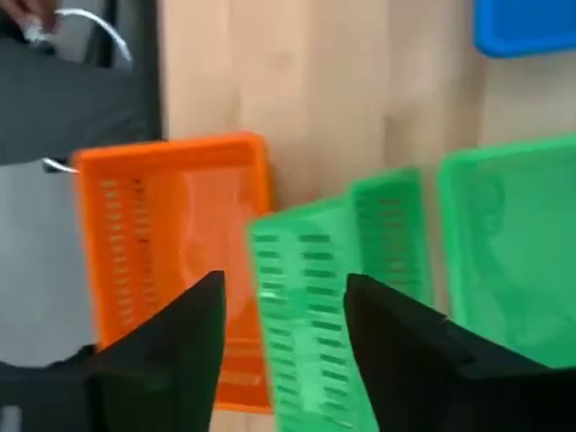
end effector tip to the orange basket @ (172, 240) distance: 17.5 cm
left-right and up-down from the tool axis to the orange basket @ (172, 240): left 6.7 cm, then down 5.4 cm
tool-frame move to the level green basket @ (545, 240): right 13.9 cm, then down 2.5 cm, then forward 8.5 cm
